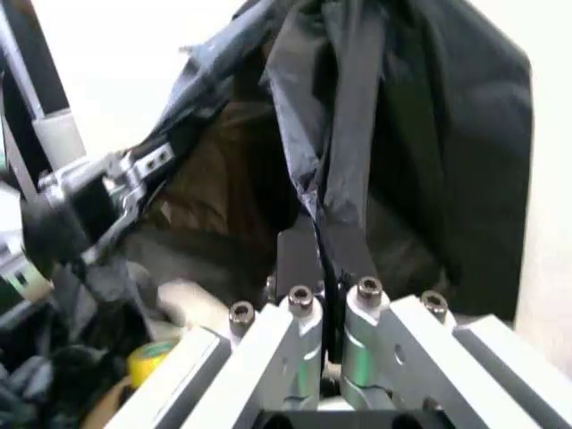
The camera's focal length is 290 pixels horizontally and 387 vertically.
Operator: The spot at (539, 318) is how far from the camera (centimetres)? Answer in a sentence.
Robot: In camera coordinates, the spot at (539, 318) has a depth of 43.0 cm.
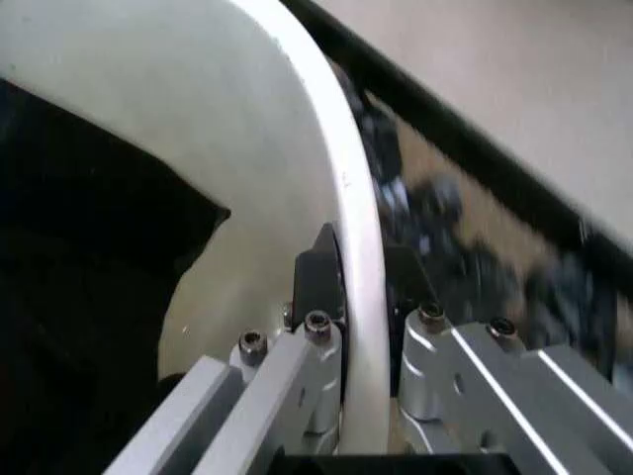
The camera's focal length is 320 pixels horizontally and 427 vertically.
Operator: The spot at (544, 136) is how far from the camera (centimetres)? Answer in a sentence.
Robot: In camera coordinates, the spot at (544, 136) has a depth of 30.4 cm.
